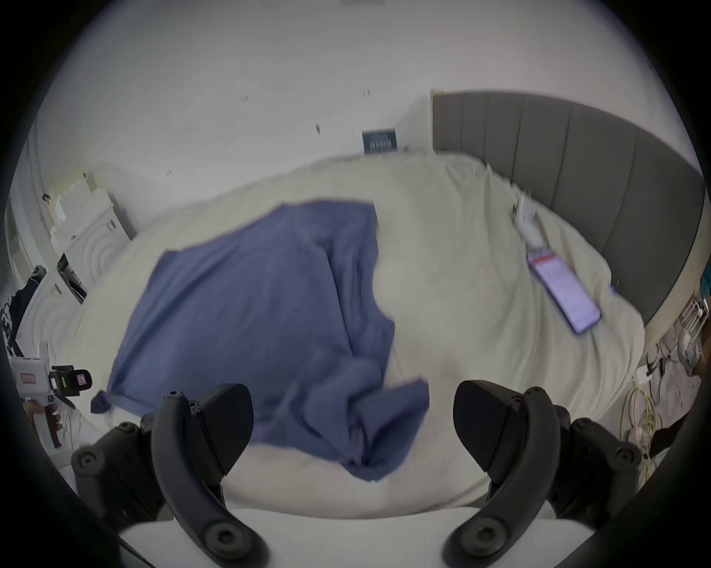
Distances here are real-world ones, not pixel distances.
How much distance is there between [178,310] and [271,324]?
0.775ft

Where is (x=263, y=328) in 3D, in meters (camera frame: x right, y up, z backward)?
(-0.130, -0.061, -0.272)

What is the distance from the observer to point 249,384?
217 mm

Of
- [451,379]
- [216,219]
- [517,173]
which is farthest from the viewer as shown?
[216,219]

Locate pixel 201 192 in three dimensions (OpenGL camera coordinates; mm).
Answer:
(-952, 570, -985)

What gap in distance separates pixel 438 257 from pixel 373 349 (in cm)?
18.0

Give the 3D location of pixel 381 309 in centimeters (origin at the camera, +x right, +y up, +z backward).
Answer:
(3.4, -3.2, -26.9)

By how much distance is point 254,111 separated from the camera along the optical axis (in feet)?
2.446

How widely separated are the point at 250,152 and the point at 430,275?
3.757ft

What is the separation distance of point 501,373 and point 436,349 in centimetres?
8.3

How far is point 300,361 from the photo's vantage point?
0.765 ft

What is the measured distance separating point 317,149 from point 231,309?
0.993 metres

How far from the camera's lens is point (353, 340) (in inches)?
9.61

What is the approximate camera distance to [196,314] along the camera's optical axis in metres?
0.303

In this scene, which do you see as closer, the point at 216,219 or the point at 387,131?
the point at 216,219

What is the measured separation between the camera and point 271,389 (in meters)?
0.212

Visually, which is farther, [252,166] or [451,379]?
[252,166]

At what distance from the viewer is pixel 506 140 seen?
1.266 ft

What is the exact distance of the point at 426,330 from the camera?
0.240 meters

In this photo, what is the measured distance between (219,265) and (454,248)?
0.458 metres

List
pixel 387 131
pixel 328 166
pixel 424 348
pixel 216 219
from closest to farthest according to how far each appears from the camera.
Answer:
pixel 424 348, pixel 216 219, pixel 328 166, pixel 387 131

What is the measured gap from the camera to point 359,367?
0.670 ft

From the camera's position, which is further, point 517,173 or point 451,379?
point 517,173
